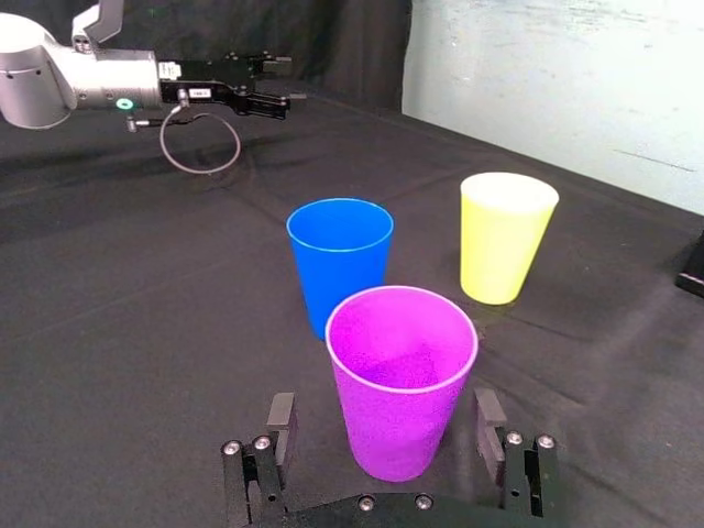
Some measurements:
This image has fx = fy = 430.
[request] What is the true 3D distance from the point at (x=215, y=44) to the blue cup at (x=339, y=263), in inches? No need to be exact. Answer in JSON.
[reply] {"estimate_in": 31}
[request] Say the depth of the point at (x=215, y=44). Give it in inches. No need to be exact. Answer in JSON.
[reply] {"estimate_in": 33}
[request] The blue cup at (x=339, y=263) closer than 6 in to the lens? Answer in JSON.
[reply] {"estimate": false}
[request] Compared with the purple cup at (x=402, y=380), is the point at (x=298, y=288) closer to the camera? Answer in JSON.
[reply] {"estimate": false}
